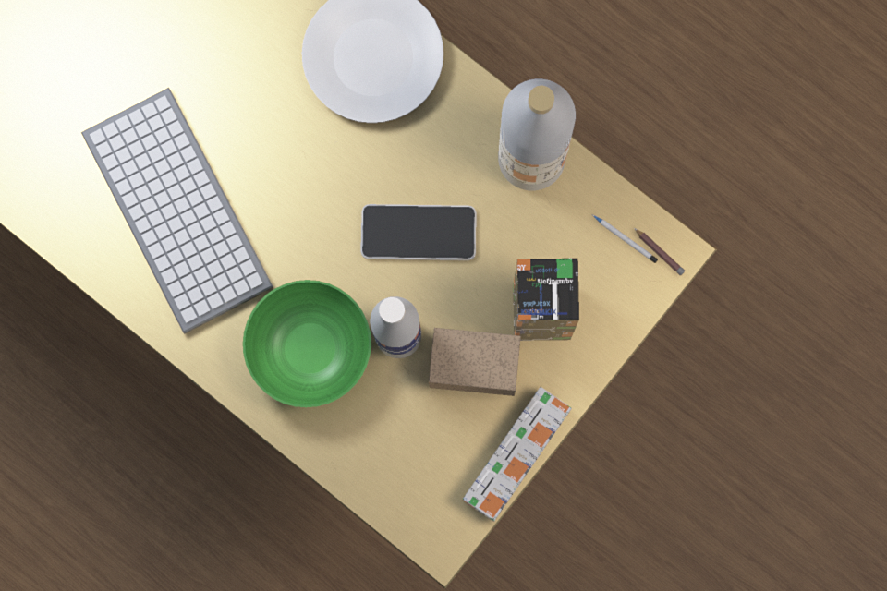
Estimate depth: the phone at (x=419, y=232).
2.49 meters
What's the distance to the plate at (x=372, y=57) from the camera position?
2.53 meters
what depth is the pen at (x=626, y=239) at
2.48 meters
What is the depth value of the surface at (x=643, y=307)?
2.48 meters
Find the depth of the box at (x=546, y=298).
2.28 meters
